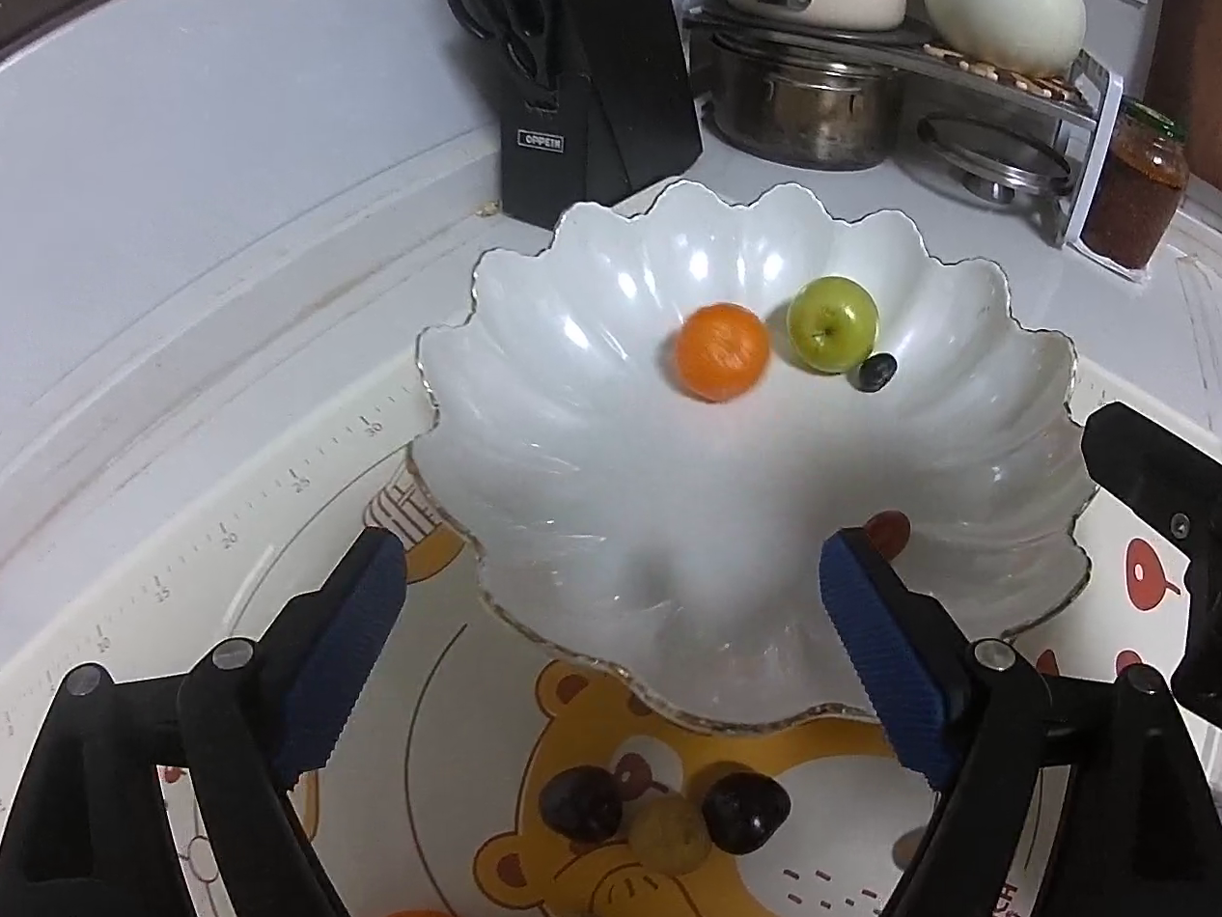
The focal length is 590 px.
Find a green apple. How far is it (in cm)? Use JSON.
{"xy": [831, 321], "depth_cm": 27.4}
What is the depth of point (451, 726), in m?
0.185
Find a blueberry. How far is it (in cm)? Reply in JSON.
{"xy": [579, 800], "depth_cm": 14.9}
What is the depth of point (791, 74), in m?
0.449
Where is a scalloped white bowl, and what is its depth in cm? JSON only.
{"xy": [649, 530], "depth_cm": 23.8}
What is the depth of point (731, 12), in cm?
46.7
